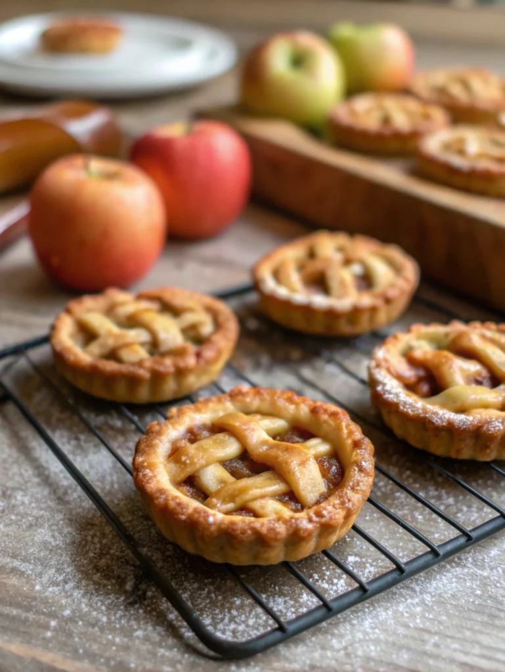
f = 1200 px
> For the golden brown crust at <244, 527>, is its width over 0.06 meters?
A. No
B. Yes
B
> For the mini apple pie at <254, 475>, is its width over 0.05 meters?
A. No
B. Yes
B
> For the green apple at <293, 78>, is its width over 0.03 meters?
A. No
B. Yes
B
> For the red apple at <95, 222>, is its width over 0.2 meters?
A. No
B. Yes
A
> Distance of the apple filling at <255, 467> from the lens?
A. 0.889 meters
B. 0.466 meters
B
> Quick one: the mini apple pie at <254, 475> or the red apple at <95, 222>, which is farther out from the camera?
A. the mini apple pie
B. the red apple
B
